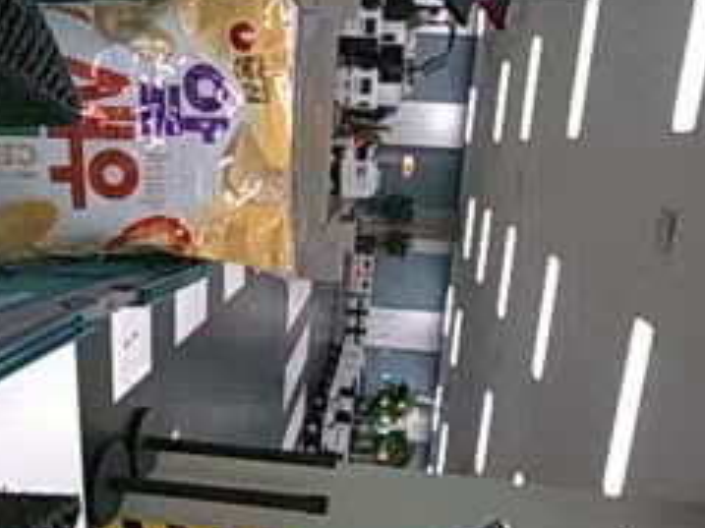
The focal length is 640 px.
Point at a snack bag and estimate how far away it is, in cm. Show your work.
Pixel: (163, 175)
Opposite edges: (115, 1), (115, 252)
Apparent size = 252 - 1 = 251 px
True size: about 14.6 cm
Depth = focal length * true size / apparent size = 640 * 14.6 / 251 = 37.2 cm
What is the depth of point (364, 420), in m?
10.807
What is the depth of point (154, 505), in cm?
264.0
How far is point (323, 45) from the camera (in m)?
6.993
